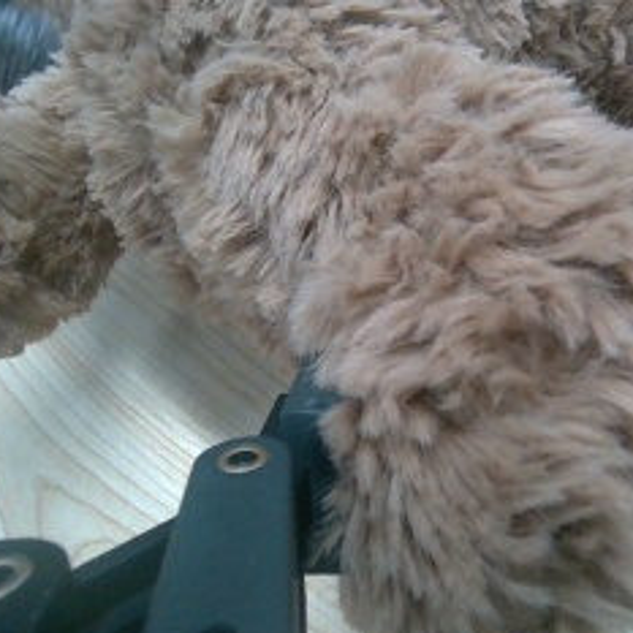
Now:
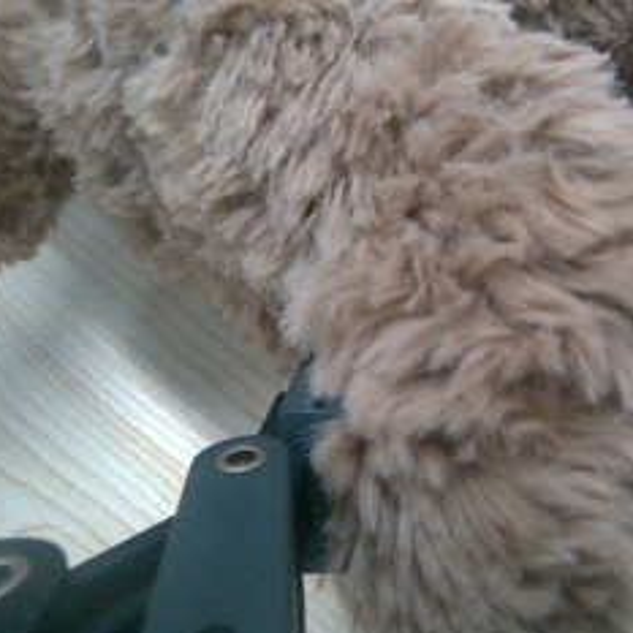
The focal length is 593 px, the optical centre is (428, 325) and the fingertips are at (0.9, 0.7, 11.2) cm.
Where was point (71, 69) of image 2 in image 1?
[111, 146]
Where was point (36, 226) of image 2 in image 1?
[86, 285]
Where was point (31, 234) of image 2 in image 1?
[82, 293]
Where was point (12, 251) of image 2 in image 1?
[66, 308]
